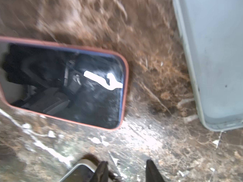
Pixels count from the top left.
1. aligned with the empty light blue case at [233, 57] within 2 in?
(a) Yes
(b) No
(b)
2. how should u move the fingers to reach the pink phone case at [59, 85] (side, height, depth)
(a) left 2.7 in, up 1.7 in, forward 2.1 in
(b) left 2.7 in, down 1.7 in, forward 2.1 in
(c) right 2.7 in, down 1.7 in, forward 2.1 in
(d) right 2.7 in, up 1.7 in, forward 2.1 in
(a)
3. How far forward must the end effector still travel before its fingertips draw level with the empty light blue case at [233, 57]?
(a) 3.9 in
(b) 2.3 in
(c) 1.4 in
(c)
